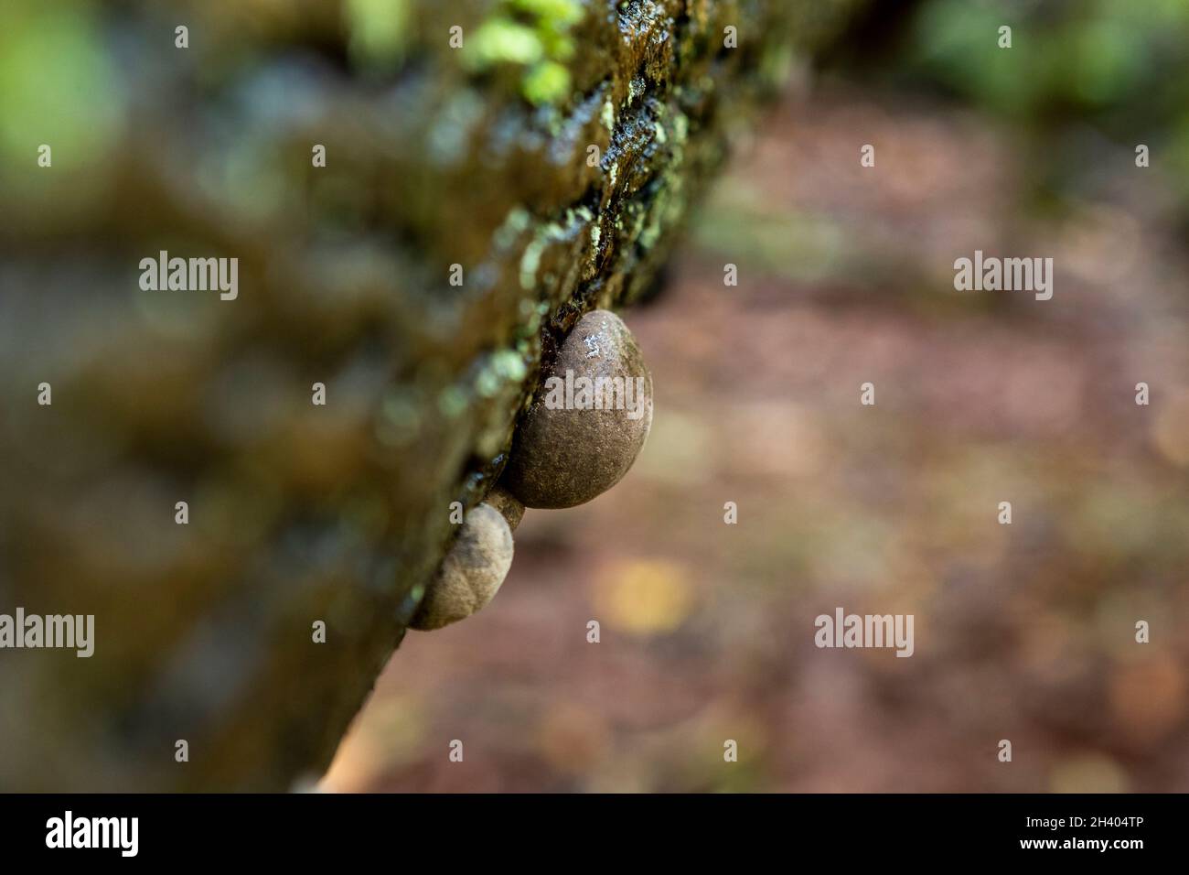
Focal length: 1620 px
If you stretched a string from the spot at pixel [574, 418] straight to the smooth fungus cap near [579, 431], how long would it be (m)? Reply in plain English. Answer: It's about 0.002 metres.
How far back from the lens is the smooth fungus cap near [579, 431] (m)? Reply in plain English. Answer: The camera is 0.276 metres from the smooth fungus cap near [579, 431].
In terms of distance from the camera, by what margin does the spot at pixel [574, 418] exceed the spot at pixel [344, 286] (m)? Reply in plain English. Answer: The spot at pixel [574, 418] is farther by 0.069 metres.
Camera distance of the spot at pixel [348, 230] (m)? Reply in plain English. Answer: The spot at pixel [348, 230] sits about 0.207 metres away.
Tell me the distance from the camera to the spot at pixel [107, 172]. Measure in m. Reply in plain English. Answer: 0.186 metres.
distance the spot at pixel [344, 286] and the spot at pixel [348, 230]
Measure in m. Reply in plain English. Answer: Just about 0.007 metres.
